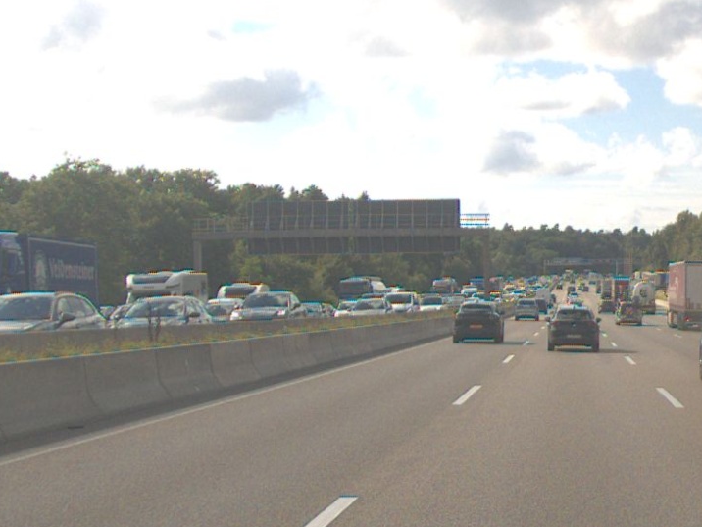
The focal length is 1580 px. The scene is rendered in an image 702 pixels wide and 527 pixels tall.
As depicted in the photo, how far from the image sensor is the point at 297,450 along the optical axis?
16971 mm

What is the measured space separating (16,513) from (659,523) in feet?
15.5

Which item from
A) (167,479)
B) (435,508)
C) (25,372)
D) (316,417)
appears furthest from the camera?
(316,417)

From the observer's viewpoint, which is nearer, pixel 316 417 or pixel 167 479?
pixel 167 479

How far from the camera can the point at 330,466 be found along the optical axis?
15.3 meters

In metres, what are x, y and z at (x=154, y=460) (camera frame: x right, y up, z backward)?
(-1.91, -1.85, -16.03)

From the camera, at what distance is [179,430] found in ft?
64.8

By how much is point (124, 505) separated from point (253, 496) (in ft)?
3.69

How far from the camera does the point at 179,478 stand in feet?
47.2

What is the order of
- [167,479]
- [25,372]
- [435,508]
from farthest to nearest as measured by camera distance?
[25,372]
[167,479]
[435,508]

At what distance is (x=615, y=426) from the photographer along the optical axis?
2031 cm

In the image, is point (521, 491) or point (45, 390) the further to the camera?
point (45, 390)

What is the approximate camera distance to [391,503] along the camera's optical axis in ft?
40.6

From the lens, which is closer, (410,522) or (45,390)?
(410,522)

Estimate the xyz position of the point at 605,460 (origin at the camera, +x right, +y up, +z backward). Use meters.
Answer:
(2.57, -1.91, -15.90)

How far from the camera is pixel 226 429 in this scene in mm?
19843

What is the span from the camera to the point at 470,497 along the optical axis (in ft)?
42.1

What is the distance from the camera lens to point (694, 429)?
19.6 m

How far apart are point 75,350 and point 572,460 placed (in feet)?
29.8

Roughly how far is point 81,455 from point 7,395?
2039 millimetres

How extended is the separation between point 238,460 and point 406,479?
2.31 meters

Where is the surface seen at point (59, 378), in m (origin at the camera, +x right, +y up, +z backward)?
(-3.49, -1.34, -19.99)

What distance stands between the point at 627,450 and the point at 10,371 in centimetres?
696
